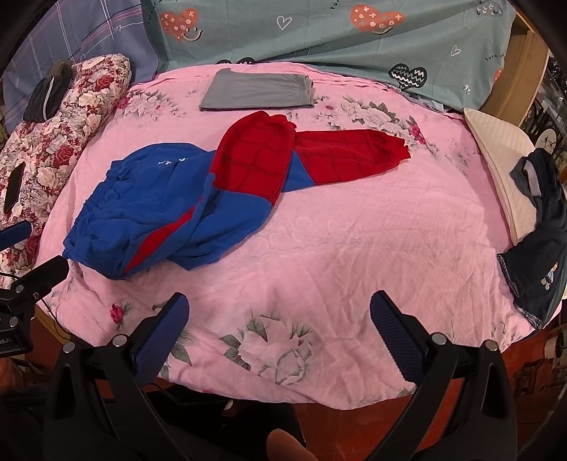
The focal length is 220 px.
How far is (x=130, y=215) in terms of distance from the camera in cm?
28.4

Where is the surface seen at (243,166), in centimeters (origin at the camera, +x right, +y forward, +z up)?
(-5.9, 33.4, 10.5)

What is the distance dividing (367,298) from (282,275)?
114mm

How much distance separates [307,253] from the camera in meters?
0.287

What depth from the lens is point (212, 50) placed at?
51.0 centimetres

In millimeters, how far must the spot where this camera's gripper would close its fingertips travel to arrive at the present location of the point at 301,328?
131

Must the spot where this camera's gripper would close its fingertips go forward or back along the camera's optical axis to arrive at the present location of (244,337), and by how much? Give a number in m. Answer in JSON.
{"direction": "forward", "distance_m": 0.096}

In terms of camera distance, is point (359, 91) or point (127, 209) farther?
point (359, 91)

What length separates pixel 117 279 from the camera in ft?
0.798

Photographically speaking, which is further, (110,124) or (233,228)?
(110,124)

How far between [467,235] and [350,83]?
520 millimetres

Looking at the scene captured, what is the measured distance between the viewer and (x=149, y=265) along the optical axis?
24.9 cm

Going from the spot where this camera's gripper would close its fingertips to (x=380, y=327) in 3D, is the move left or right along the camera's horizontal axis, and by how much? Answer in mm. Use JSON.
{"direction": "right", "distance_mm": 49}

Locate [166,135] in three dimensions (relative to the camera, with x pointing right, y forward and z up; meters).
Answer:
(-0.260, 0.411, 0.219)

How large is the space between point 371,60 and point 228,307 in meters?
0.741

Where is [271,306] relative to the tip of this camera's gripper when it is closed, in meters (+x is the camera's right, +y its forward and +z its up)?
(-0.012, 0.119, -0.053)

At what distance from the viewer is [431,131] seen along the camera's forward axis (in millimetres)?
479

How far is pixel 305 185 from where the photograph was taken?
340 millimetres

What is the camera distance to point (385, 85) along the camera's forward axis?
52.4 centimetres

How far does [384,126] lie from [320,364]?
513 mm

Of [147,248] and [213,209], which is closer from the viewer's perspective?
[147,248]

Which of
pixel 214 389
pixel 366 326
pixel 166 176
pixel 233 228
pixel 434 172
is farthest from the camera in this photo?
pixel 434 172

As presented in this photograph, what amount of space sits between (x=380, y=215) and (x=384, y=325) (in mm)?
266

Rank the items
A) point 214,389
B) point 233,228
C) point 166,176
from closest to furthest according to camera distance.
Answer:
point 214,389, point 233,228, point 166,176

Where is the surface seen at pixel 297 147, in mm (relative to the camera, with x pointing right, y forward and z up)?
(30, 362, 148)

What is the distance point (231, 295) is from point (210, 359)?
0.085 metres

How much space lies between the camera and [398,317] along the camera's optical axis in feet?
0.264
